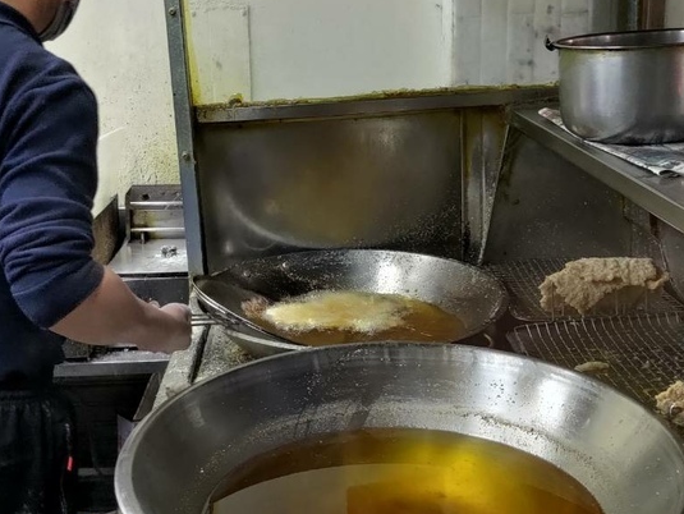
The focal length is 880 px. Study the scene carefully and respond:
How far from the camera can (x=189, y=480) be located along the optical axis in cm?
101

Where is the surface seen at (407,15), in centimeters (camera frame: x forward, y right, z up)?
(200, 15, 55)

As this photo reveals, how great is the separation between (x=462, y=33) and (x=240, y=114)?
21.3 inches

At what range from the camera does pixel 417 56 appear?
2004 millimetres

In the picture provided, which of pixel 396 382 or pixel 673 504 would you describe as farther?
pixel 396 382

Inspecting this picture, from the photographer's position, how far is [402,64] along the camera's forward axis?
78.6 inches

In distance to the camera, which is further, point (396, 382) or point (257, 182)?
point (257, 182)

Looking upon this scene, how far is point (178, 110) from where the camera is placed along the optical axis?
6.09ft

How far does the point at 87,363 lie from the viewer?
2.20 meters

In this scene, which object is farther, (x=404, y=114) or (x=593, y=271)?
(x=404, y=114)

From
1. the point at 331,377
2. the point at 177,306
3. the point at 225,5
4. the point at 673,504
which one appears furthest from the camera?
the point at 225,5

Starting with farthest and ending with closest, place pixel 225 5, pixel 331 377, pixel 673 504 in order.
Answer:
1. pixel 225 5
2. pixel 331 377
3. pixel 673 504

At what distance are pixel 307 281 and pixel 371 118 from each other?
42 centimetres

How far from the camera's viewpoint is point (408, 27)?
2.00 meters

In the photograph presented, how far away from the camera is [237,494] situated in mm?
1010

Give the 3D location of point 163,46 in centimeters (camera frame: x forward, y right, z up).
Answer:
(275, -57, 67)

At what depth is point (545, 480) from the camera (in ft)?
3.45

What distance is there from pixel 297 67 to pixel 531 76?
528 millimetres

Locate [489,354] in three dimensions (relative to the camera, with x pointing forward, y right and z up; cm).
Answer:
(118, 19, -13)

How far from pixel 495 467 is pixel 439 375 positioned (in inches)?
6.0

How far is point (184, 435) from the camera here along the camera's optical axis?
3.41ft

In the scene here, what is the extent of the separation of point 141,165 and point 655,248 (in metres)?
1.69

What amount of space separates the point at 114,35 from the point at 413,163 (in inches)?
49.3
